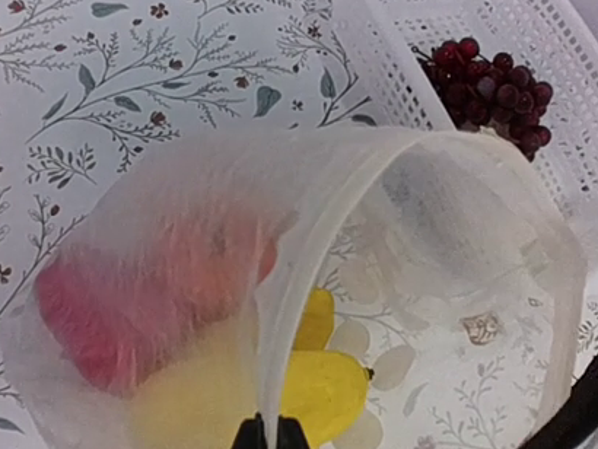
**Question:** Find the depth of pixel (117, 10). [meters] Round it.
**Answer:** 0.38 m

**Question:** So how far away from us is pixel (89, 215) in this picture? [meters] Round it.
**Answer:** 0.31 m

**Question:** distance pixel (117, 10) and pixel (298, 44)
[meters] Round it.
**Answer:** 0.16 m

**Question:** From where the camera stands, is pixel (137, 115) or pixel (576, 169) closer?
**Answer:** pixel (137, 115)

**Question:** Kindly provide the distance between pixel (89, 215) and pixel (430, 9). [meters] Round it.
**Answer:** 0.40 m

**Question:** In this picture, how far from the camera is pixel (430, 9)? [meters] Round it.
**Answer:** 0.49 m

